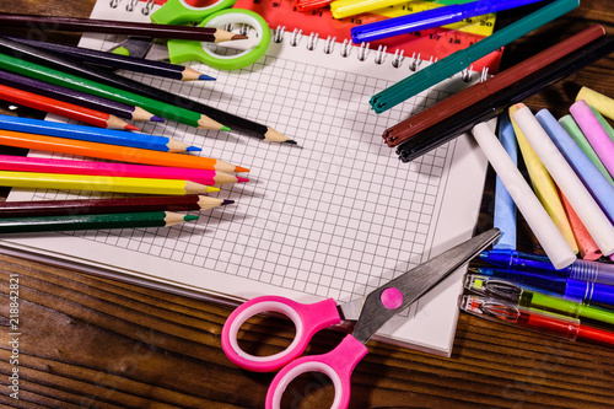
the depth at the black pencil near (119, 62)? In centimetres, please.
37.6 centimetres

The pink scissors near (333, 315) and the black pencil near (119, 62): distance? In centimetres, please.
15.3 centimetres

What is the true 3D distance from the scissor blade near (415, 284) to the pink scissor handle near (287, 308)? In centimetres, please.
5.4 centimetres

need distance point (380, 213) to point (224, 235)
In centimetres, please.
7.0 centimetres

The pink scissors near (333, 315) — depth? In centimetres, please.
33.3 centimetres

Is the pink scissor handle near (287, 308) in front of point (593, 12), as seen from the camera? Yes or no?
Yes

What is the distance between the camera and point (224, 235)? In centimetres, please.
36.1 centimetres

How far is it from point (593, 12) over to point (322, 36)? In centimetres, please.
13.7 centimetres

